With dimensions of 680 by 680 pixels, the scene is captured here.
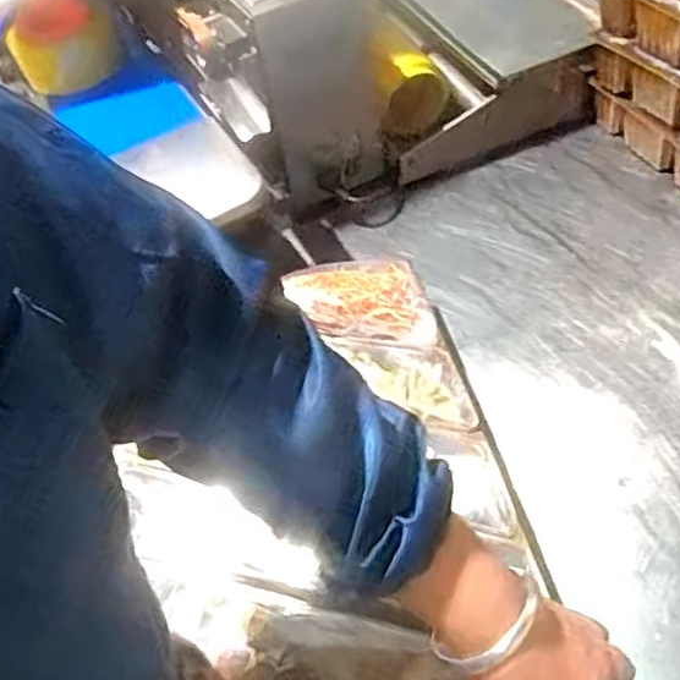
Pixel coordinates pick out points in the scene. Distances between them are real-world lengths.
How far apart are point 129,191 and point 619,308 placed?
0.60 meters

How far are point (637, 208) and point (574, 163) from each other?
12.1cm

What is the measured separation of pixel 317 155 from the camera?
0.92 metres

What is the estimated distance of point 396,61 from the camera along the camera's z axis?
0.89 metres

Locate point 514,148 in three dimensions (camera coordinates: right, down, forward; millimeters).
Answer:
(235, -258, 960)

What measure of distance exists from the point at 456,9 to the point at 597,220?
531 millimetres

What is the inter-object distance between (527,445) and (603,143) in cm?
47.2

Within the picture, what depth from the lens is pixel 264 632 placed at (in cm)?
49.5

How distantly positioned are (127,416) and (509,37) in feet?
2.99

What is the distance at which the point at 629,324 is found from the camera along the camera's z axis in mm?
740

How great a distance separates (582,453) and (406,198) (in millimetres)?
414

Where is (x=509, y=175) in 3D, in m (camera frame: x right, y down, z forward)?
(0.218, -0.211, 0.917)

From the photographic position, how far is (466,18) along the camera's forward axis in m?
1.14

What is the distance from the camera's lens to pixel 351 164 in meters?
0.92

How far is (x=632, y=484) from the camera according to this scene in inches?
24.65

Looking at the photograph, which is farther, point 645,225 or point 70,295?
point 645,225

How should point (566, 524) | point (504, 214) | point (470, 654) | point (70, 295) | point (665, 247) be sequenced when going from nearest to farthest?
1. point (70, 295)
2. point (470, 654)
3. point (566, 524)
4. point (665, 247)
5. point (504, 214)

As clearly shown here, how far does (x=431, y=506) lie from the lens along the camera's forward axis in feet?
1.20

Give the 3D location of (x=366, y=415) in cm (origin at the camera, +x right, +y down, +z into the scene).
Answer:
(1.4, 3.6, 35.8)

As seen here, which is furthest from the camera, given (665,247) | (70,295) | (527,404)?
(665,247)

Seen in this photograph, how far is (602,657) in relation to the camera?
0.42m

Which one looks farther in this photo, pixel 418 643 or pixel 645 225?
pixel 645 225

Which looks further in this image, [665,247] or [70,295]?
[665,247]
